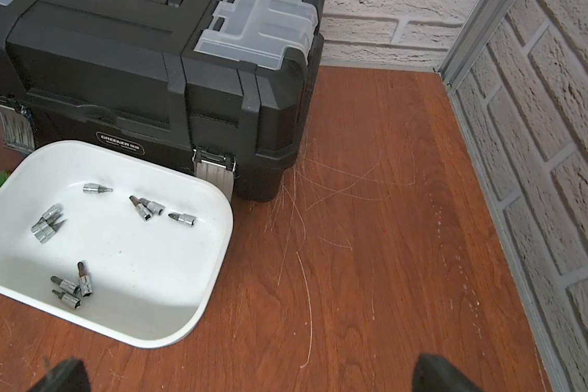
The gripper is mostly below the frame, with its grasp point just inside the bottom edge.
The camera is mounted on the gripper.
To face the black toolbox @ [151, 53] head-on, the hand should translate 9.5 centimetres left and 4.3 centimetres up.
The camera's distance to the black toolbox comes out to 31.6 centimetres.
